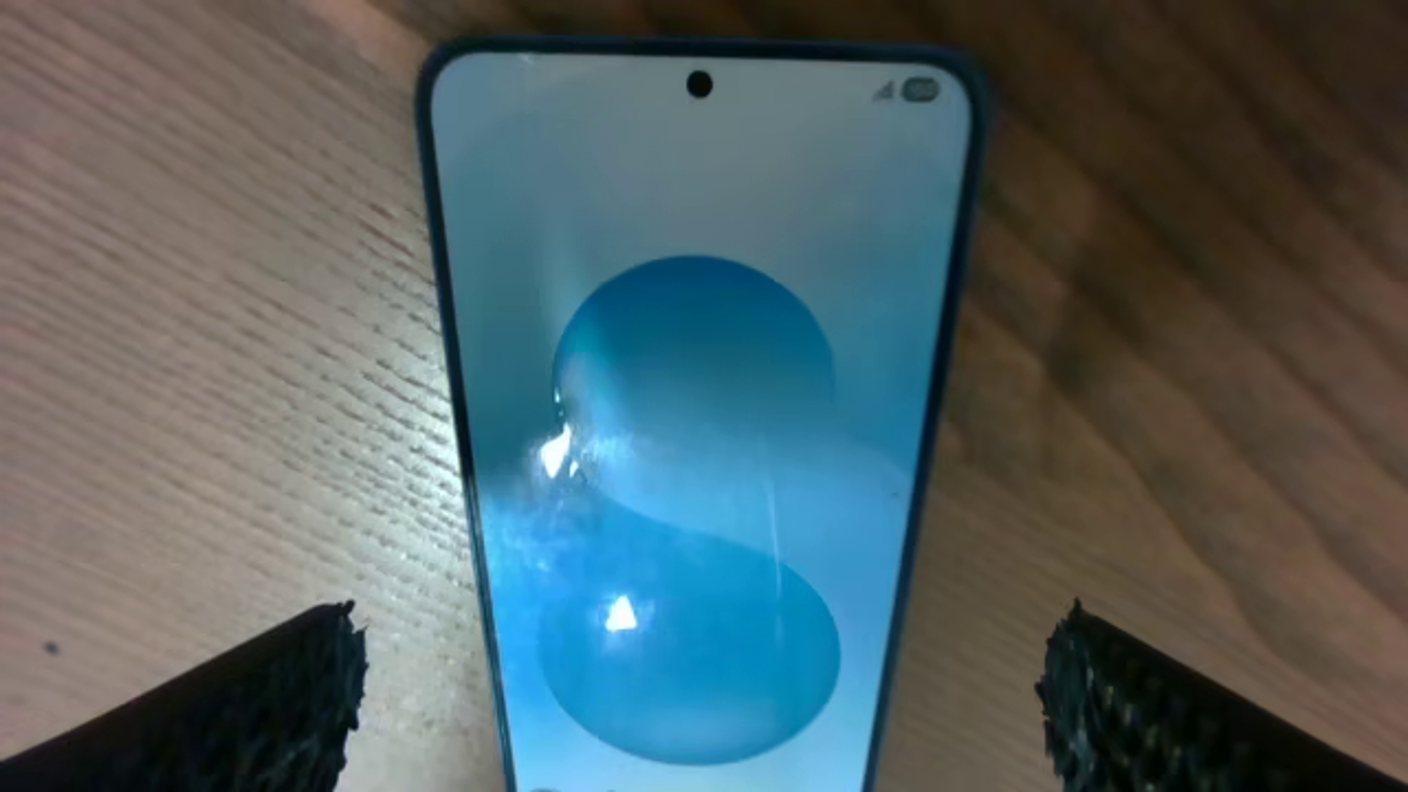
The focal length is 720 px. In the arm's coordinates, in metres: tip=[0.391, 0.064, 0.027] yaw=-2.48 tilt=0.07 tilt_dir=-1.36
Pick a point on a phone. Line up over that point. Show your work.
Phone: at (694, 419)
Going straight down, the gripper lands at: (698, 536)
Error right in the image ≈ -0.001 m
Error up in the image ≈ 0.021 m
Image right, in the arm's axes = (cos(yaw), sin(yaw)) = (cos(-2.48), sin(-2.48)) = (-0.789, -0.614)
Image up, in the arm's axes = (-sin(yaw), cos(yaw)) = (0.614, -0.789)
Move = error right * image right + error up * image up = -0.001 * (-0.789, -0.614) + 0.021 * (0.614, -0.789) = (0.014, -0.016) m
Target = tip + move = (0.391, 0.064) + (0.014, -0.016) = (0.405, 0.048) m
Distance to move = sqrt(0.014^2 + (-0.016)^2) = 0.021 m
Already lined up (within 0.02 m)? 0.021 >= 0.02, so no
